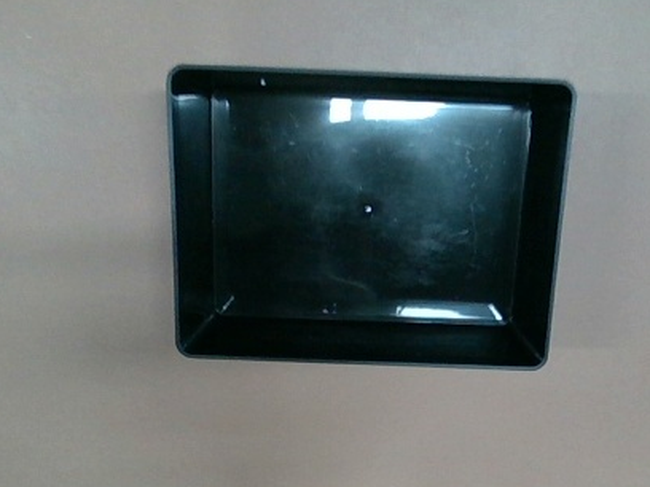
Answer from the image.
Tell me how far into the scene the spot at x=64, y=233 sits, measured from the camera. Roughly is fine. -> 64 cm, roughly.
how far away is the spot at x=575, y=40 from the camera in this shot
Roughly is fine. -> I'd estimate 57 cm.
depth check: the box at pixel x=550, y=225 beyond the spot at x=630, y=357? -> No.
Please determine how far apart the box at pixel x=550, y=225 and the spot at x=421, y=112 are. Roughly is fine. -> About 16 cm.
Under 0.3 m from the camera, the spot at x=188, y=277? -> No.
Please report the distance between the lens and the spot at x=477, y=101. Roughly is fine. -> Depth: 59 cm.
